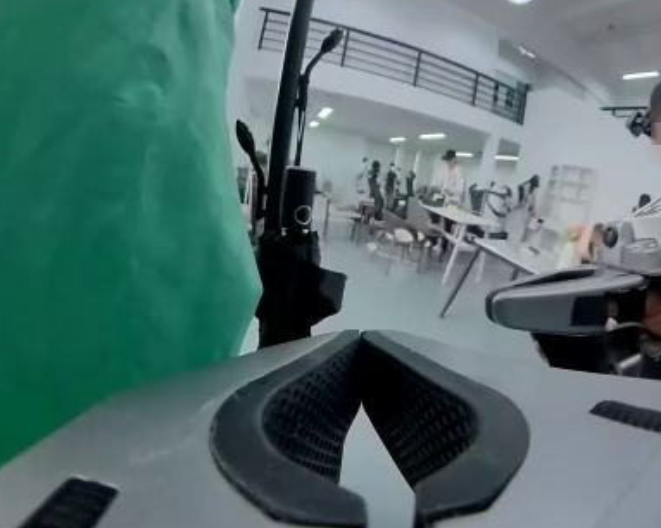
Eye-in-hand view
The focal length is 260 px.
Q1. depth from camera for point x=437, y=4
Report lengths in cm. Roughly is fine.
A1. 323

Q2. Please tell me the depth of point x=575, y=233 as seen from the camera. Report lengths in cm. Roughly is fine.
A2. 116

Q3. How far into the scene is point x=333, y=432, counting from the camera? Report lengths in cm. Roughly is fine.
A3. 10

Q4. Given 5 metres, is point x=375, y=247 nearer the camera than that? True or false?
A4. True

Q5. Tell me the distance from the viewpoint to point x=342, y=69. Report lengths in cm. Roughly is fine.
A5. 382

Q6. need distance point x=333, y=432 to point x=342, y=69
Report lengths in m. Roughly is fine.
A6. 5.13

